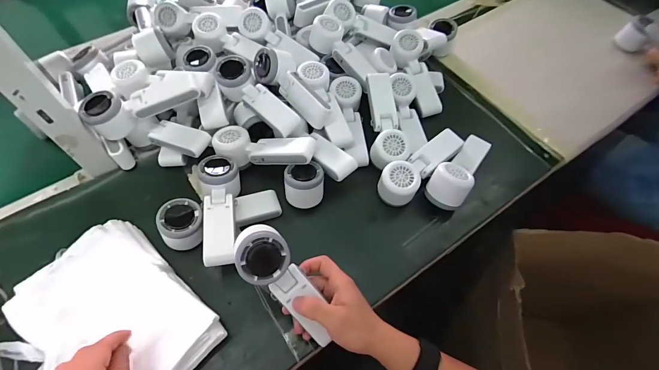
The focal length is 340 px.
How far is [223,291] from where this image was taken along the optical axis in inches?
18.35

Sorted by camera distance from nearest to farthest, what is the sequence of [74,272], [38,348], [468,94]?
[38,348], [74,272], [468,94]

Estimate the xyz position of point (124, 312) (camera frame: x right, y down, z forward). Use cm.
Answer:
(-23.7, 14.7, 39.0)

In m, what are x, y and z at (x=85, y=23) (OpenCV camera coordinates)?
(-0.956, -0.634, 1.323)

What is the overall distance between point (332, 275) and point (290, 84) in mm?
308

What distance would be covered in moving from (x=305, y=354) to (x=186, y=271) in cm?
19.8

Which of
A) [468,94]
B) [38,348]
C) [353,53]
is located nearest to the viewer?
[38,348]

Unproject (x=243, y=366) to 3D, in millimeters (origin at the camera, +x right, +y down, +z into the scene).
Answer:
(-107, 226, 421)

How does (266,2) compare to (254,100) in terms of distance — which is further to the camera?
(266,2)

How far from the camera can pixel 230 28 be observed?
633 mm

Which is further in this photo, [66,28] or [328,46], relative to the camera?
[66,28]

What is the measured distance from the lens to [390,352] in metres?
0.40

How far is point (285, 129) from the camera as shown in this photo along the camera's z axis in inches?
20.46

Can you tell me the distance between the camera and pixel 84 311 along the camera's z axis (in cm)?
38.5

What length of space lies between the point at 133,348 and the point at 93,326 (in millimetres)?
52

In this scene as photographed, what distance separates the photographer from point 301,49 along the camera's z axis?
624 mm

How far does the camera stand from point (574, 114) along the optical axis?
685mm

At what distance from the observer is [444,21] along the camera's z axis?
707 mm

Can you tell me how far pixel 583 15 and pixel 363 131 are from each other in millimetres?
691

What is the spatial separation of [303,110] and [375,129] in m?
0.12

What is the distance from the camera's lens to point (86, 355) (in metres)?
0.31

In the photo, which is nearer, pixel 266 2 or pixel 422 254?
pixel 422 254

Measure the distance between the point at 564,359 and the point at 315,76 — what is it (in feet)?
3.43
